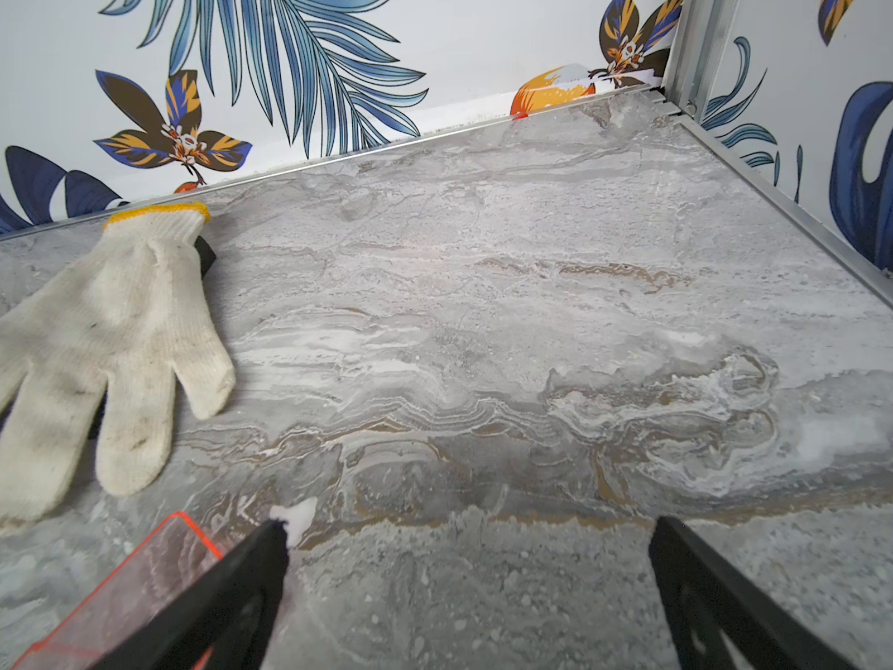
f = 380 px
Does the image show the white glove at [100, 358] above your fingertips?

yes

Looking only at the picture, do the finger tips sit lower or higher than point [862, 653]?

higher

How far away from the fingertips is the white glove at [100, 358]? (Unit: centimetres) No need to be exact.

24cm

